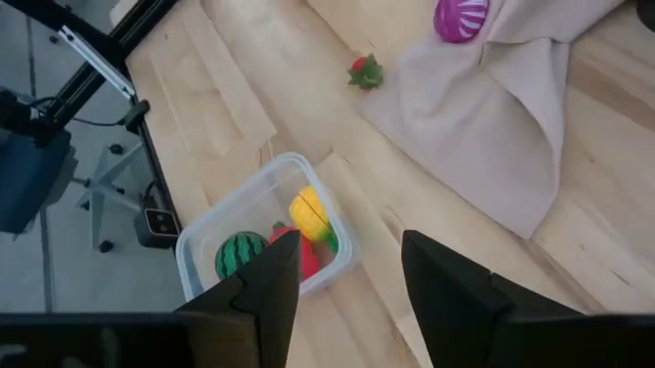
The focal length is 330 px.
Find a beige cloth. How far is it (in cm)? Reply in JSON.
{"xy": [465, 106], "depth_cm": 33.1}
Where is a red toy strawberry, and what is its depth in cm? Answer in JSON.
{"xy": [366, 76], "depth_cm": 37.1}
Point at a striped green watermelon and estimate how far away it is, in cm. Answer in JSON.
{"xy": [242, 246], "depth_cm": 34.7}
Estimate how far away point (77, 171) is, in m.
1.943
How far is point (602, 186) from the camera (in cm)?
26.9
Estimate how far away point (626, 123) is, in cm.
27.3
